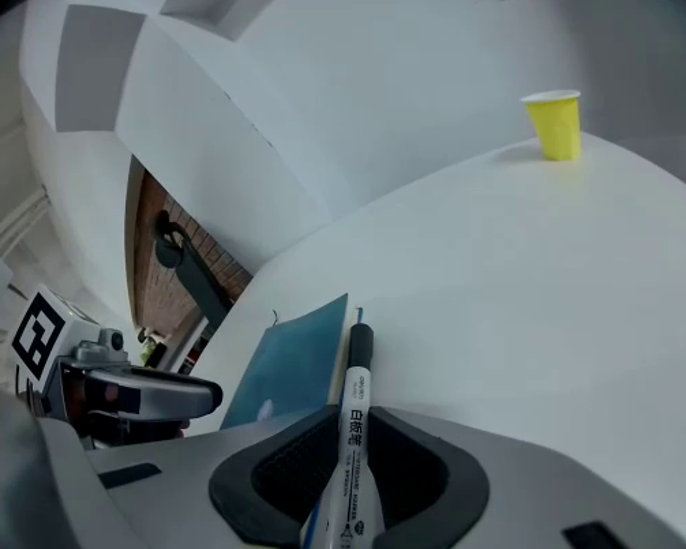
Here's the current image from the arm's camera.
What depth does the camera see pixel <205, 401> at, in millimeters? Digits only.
128
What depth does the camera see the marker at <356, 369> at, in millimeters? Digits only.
119
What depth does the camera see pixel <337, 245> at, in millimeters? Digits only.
342
